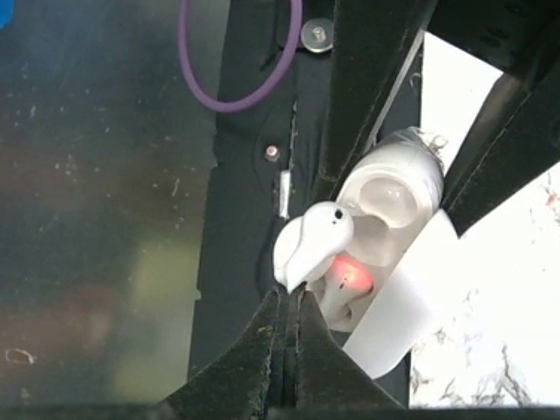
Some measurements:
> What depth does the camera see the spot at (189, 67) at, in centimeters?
47.3 cm.
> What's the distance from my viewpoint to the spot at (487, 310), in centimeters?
38.4 cm.
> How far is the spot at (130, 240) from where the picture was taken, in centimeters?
45.3 cm.
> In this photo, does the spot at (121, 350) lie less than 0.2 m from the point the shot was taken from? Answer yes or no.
No.
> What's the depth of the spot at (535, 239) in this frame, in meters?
0.388 m.
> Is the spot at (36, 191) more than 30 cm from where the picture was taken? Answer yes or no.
Yes.
